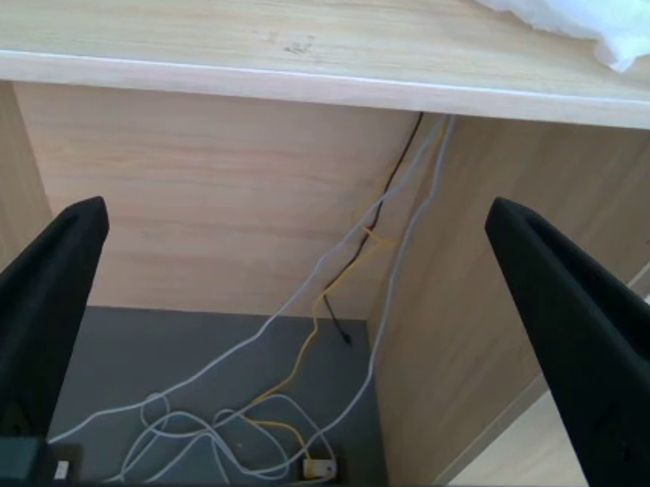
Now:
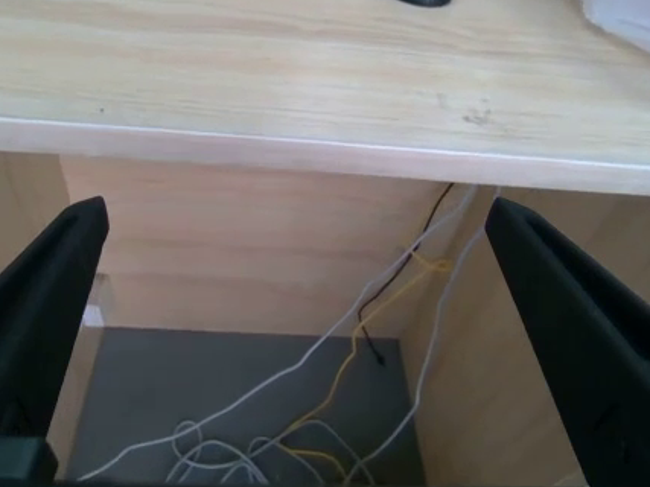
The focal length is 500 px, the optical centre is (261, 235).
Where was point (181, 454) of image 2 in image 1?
[148, 423]
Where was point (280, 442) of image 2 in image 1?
[244, 414]
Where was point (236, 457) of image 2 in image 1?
[201, 427]
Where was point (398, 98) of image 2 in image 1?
[235, 35]
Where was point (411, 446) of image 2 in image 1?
[372, 419]
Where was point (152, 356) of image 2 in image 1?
[125, 332]
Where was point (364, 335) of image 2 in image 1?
[331, 316]
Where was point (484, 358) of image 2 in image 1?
[428, 326]
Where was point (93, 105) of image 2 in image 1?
out of view
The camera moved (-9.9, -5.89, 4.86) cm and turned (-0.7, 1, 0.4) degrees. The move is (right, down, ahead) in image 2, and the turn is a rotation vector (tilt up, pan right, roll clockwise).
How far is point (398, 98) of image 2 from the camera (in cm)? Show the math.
Match in image 1: (235, 35)
Lens distortion: small
Without the rotation = (235, 35) rotated by (0.7, -1, -0.4) degrees = (225, 28)
Parallax in x = 225 - 398 = -173 px
Pixels from centre = 225 - 261 = -36 px
Depth = (focal length * move right - pixels from centre * move ahead) / parallax = (500 * (-9.9) - (-36) * 4.86) / (-173) = (-4950 - (-174.96)) / (-173) = -4775.04 / (-173) = 27.6 cm
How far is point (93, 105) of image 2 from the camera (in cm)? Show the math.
Match in image 1: out of view, so can't triangulate
Depth ≈ 24.1 cm
